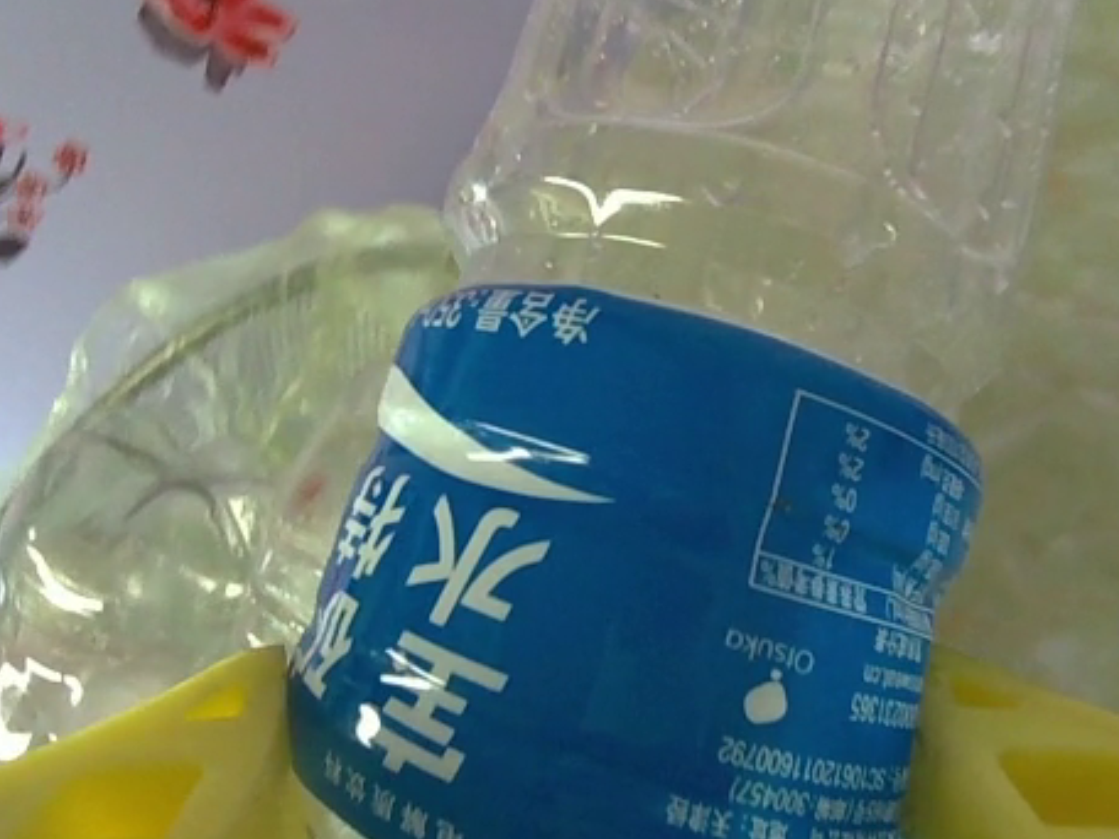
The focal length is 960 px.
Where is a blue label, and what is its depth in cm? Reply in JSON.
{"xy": [649, 597], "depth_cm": 6.8}
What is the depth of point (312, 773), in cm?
7.4
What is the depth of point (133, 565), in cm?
20.8
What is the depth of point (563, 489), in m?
0.07
